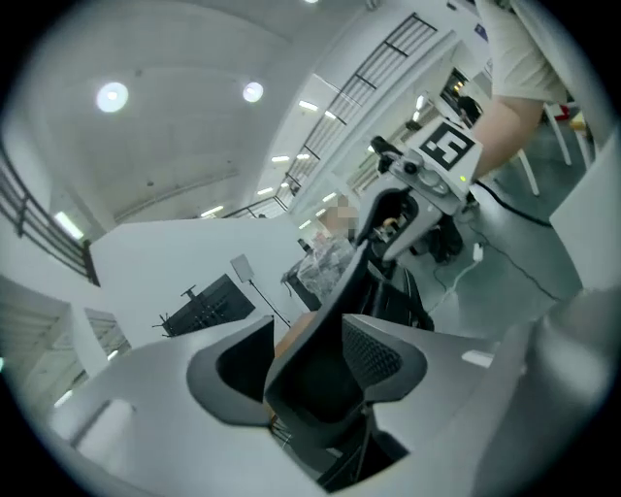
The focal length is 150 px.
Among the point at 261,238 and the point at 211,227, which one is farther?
the point at 261,238

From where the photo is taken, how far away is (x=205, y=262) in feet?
6.760

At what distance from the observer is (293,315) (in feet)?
7.621

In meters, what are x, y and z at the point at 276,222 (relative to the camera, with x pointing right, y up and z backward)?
(-0.824, 0.516, -3.425)

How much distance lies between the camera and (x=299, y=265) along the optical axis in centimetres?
223.9

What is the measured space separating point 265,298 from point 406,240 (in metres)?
2.420

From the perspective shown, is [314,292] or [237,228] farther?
[237,228]

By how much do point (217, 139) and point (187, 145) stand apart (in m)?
1.096

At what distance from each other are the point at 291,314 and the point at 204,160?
5.985 meters

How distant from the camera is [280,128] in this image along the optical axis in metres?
4.826

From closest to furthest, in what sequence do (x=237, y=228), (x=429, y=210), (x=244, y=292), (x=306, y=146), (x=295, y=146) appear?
(x=429, y=210) → (x=244, y=292) → (x=237, y=228) → (x=306, y=146) → (x=295, y=146)

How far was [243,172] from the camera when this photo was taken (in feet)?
20.660

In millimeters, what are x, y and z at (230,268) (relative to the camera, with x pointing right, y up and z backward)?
(-1332, -404, -2241)

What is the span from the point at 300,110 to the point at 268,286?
686.5 cm

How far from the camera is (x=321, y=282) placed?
150.3 cm

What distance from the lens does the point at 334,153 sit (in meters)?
3.892

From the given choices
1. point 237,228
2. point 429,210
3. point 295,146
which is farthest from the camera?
point 295,146

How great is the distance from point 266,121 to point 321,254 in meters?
5.759

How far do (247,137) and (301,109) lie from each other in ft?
8.385

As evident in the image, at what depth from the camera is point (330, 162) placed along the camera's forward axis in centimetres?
411.0

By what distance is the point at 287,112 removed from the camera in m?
4.172

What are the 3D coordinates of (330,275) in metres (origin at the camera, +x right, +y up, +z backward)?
(0.203, -0.315, -1.457)

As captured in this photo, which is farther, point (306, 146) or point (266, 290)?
point (306, 146)
